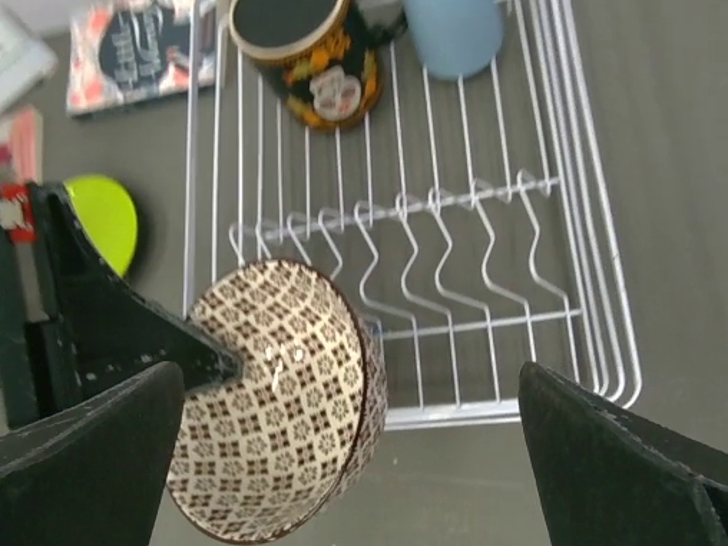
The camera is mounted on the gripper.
- How far does pixel (717, 337) lie from the point of view of this shot?
- 0.408 meters
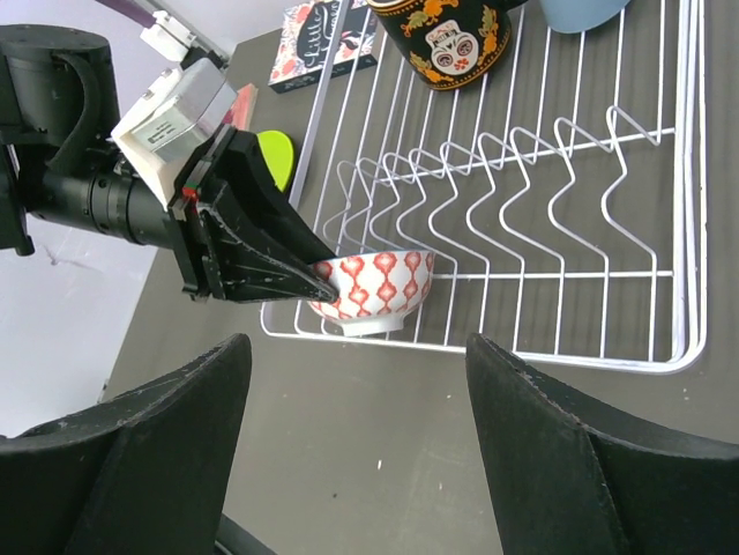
- How far does pixel (109, 227) lie from the point of view of this shot?
- 0.284 meters
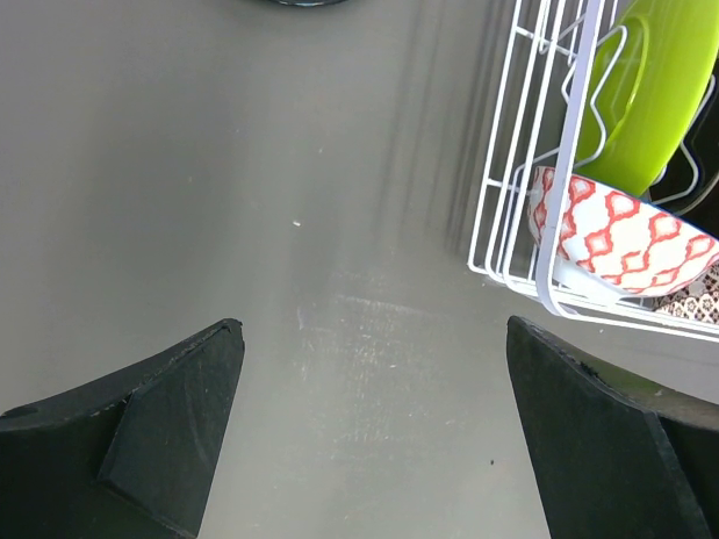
- How far does pixel (108, 488) lie from the point of view of this shot?
- 0.078 meters
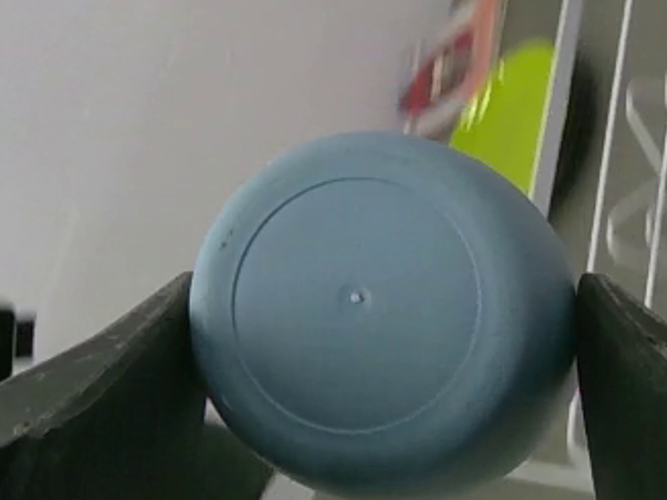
- How far does pixel (237, 160) lie from the point of view of this shot?
- 0.851 meters
